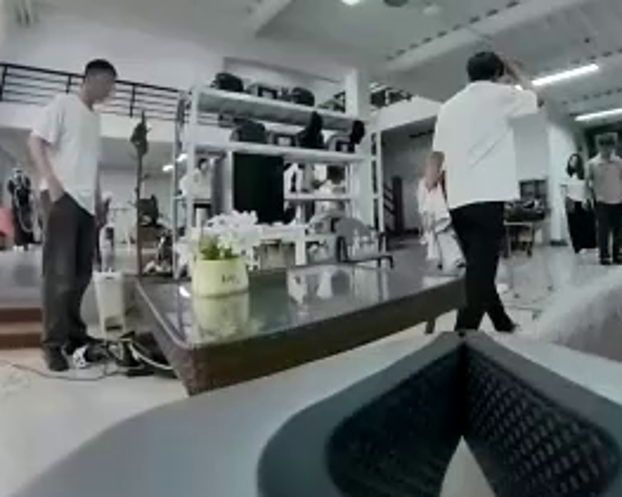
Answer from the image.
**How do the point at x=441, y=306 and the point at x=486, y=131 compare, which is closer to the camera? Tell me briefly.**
the point at x=441, y=306

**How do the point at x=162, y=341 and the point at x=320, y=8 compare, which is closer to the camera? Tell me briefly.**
the point at x=162, y=341

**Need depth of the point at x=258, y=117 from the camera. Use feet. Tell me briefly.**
Depth: 11.8 feet.

